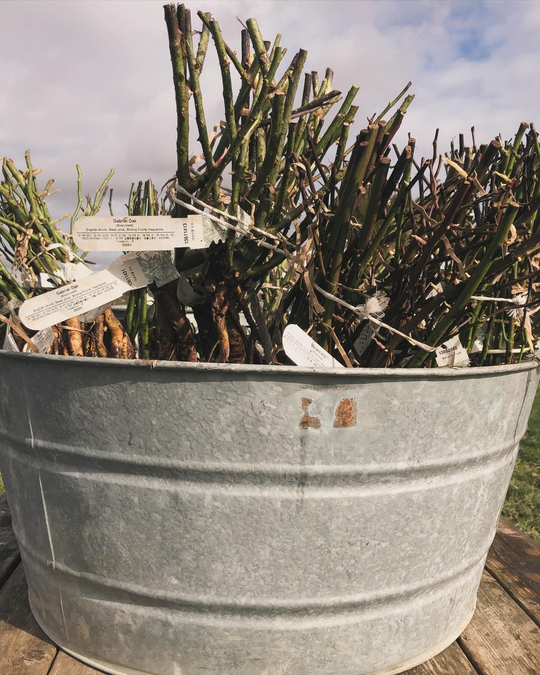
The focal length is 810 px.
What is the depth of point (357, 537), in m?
0.726
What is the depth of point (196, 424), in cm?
69.1
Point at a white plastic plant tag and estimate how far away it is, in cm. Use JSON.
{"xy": [97, 289], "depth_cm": 72.8}
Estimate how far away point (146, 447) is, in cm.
70.5
